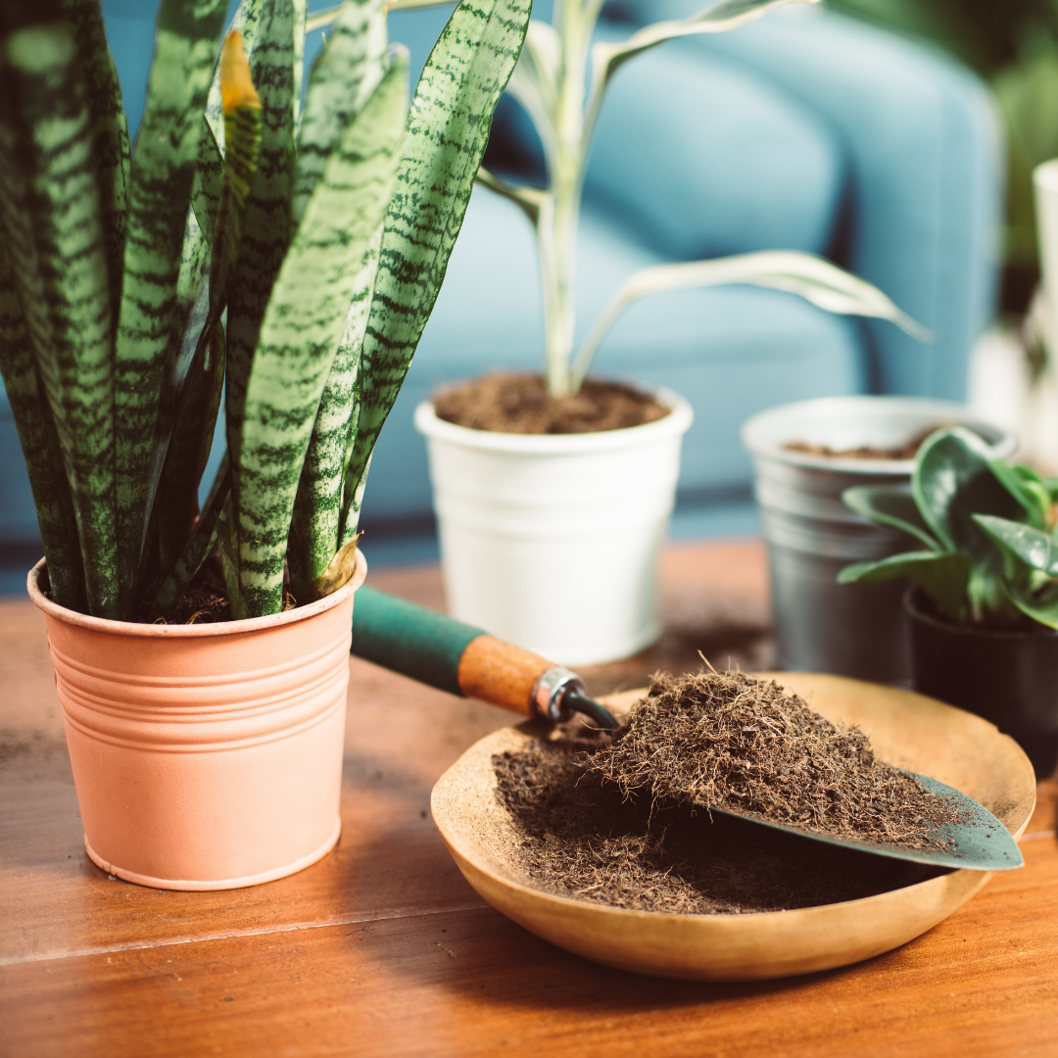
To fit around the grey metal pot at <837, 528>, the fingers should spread 5.1 in.
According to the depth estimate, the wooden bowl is 21.6 in from the camera.
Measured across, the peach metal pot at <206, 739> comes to 4.0 in.
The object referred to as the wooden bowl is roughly 7.5 in long.
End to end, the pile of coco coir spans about 6.6 in.
